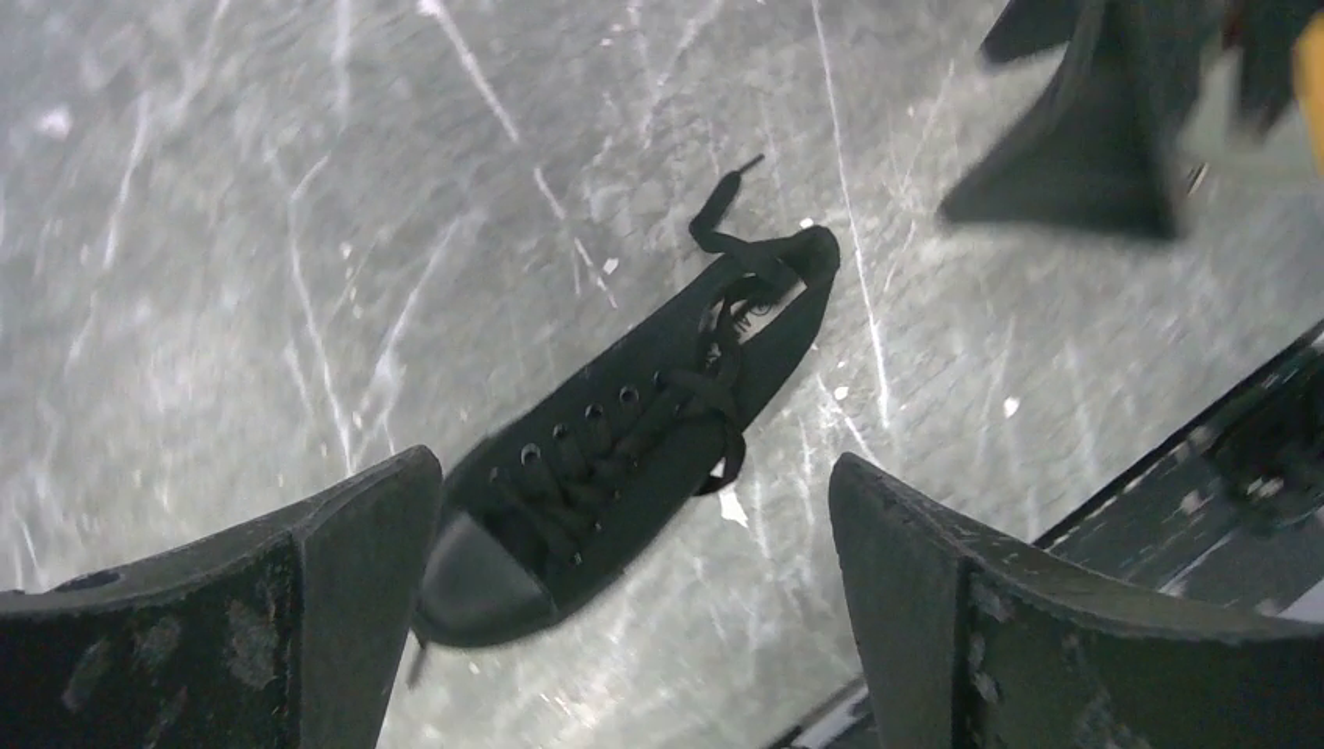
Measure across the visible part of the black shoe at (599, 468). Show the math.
Real size ~ 25.3 cm
Edge pixels: (439, 642), (821, 227)
Size in pixels = sqrt((821 - 439)**2 + (642 - 227)**2) = 564 px
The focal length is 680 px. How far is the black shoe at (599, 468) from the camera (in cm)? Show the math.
Depth = focal length * real size / size in pixels = 680 * 25.3 / 564 = 30.5 cm
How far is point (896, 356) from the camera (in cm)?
37.7
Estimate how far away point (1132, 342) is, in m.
0.41
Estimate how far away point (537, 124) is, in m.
0.35
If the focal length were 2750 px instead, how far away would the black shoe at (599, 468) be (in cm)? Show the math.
Depth = focal length * real size / size in pixels = 2750 * 25.3 / 564 = 123.4 cm
